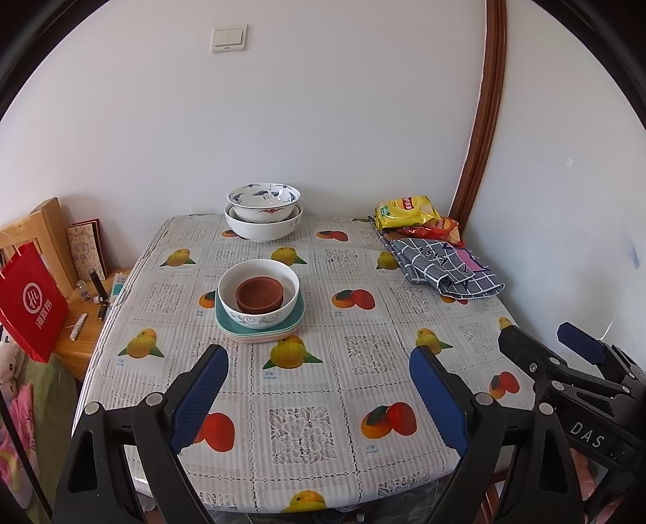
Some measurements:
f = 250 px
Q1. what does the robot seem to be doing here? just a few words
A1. stacking or sorting dishes

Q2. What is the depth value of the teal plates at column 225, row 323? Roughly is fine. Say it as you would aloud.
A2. Thirty-four centimetres.

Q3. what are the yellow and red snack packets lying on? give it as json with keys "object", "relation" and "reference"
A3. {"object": "yellow and red snack packets", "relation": "on", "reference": "dark checkered cloth"}

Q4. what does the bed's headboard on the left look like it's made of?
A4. it looks like it's made of wood.

